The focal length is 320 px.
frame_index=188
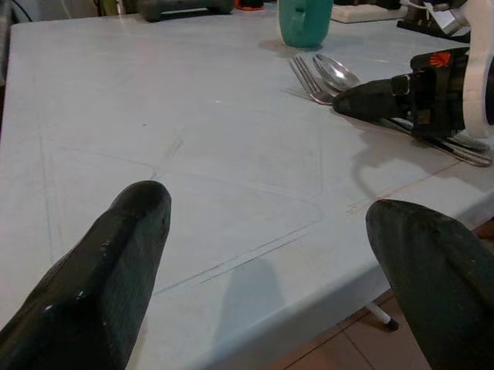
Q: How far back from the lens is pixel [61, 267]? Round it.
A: Its depth is about 6 centimeters.
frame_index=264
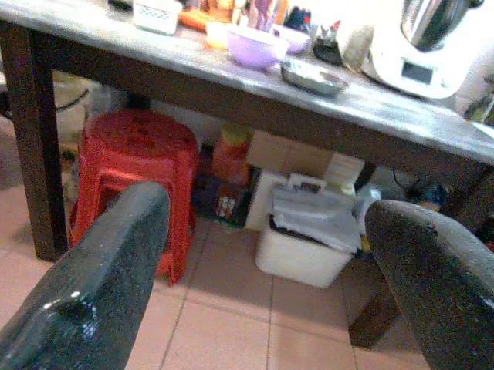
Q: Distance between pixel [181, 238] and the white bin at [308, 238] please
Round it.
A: Approximately 41 centimeters.
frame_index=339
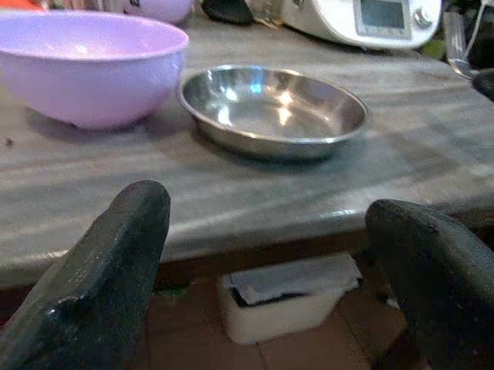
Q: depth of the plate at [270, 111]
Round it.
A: It's roughly 29 centimeters from the lens.
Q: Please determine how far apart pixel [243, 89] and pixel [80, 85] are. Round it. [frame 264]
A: It comes to 83 centimeters.
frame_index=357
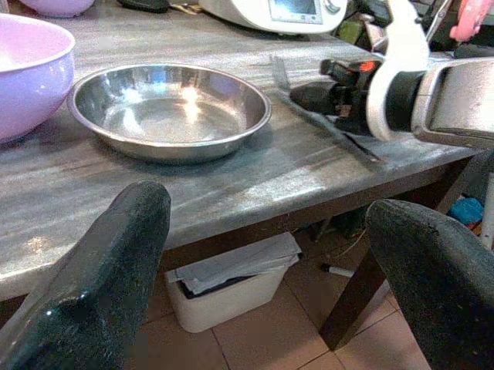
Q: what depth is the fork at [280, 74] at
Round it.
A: Somewhere near 42 centimeters.
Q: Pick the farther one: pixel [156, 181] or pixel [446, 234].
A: Pixel [156, 181] is more distant.
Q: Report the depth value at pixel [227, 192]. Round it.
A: About 22 centimeters from the camera.
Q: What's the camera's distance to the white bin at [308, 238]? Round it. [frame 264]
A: 103 centimeters or so.
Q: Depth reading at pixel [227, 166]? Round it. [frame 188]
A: 22 centimeters from the camera.
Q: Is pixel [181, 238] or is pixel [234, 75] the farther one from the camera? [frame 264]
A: That's pixel [181, 238].
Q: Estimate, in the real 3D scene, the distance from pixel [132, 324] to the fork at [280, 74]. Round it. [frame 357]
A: roughly 40 centimeters
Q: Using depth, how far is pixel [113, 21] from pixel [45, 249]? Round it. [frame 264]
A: roughly 69 centimeters
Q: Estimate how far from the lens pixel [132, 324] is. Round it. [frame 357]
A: That's 7 centimeters.
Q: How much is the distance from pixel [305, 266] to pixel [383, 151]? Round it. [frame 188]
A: Roughly 13 centimeters.
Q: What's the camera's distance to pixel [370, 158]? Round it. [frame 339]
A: I'd say 25 centimeters.
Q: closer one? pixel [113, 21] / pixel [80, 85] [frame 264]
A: Pixel [113, 21] is in front.
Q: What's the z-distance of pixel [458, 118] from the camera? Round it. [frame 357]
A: Looks like 20 centimeters.
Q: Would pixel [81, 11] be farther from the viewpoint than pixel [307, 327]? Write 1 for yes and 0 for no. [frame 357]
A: 0
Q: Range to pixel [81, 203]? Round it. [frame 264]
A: It's 82 centimeters away.
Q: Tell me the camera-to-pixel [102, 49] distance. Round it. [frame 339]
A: That's 27 centimeters.
